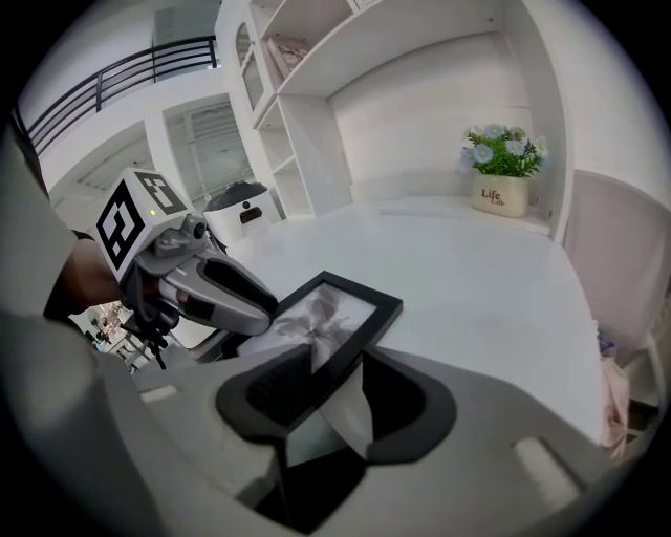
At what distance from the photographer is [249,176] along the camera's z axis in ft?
14.09

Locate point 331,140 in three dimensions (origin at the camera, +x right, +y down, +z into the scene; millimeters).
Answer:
(-20, -556, 580)

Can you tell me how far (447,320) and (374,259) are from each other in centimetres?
13.8

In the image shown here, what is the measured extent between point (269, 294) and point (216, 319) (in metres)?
0.07

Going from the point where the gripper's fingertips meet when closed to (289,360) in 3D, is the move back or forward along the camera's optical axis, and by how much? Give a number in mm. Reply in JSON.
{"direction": "back", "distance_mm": 23}

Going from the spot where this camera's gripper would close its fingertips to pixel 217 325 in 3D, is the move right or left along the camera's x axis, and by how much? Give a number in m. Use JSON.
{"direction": "left", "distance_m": 0.097}

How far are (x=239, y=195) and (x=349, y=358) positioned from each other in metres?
1.23

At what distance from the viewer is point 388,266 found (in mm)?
214

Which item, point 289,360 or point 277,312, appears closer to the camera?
point 289,360

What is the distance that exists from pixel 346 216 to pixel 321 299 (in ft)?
1.35

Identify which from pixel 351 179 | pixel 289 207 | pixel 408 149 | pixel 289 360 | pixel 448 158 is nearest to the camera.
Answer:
pixel 289 360

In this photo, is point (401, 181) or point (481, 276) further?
point (401, 181)

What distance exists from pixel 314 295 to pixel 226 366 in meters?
0.12

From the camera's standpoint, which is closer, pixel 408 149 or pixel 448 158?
pixel 448 158

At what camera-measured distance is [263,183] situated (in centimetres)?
138.3

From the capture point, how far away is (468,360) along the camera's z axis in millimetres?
87

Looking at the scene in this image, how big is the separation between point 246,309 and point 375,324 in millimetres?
115

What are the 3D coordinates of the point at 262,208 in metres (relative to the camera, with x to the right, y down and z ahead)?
(-0.550, -0.444, 1.078)

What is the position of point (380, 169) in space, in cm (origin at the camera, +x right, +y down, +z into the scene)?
(17.7, -39.9, 57.1)

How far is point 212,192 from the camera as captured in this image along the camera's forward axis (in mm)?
3752

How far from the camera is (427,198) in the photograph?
0.43 m

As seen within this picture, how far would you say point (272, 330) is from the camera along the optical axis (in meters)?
0.14

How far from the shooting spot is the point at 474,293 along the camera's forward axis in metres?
0.13

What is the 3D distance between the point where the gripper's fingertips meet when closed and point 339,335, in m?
0.03

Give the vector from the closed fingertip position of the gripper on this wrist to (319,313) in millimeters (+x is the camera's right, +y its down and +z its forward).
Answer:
(-10, -8, 45)

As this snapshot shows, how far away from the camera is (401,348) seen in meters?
0.12

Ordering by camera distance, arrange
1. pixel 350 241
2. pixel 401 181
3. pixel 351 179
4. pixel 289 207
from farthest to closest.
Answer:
pixel 289 207 → pixel 351 179 → pixel 401 181 → pixel 350 241
